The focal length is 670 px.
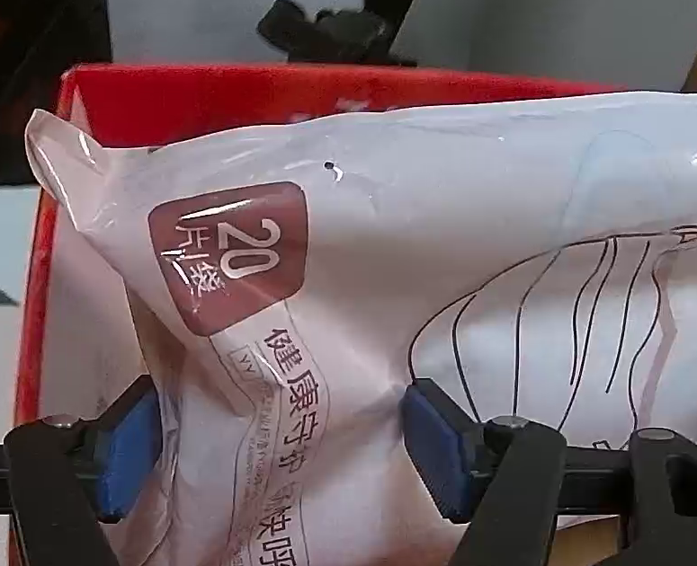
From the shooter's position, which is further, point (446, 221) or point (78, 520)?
point (446, 221)

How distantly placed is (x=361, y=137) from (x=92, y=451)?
8.1 cm

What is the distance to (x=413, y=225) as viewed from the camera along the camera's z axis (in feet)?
0.447

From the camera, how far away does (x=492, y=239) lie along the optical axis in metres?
0.143

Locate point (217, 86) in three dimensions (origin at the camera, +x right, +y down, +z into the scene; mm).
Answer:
(-52, -79, 260)

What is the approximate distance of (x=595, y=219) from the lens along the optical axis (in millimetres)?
147

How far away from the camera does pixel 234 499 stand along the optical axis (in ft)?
0.448

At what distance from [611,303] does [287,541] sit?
0.327 ft

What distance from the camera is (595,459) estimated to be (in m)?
0.097

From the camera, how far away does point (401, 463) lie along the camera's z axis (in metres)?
0.147

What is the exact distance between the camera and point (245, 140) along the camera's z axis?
136mm

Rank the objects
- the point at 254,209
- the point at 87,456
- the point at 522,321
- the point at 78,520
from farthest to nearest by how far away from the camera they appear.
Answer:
1. the point at 522,321
2. the point at 254,209
3. the point at 87,456
4. the point at 78,520

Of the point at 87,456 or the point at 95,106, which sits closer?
the point at 87,456

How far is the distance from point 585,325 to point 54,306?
0.480 ft

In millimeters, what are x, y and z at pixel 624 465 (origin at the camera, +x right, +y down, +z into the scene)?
(41, 27, 91)

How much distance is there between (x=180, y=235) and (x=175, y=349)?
2.5 cm

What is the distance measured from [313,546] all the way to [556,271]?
84 mm

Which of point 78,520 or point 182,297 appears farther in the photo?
point 182,297

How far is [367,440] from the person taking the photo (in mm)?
144

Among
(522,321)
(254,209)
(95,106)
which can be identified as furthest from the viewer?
(95,106)

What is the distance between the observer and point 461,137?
0.140 meters

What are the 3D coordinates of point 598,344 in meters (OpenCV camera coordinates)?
(0.066, 0.017, 0.168)

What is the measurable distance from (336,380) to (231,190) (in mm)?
44
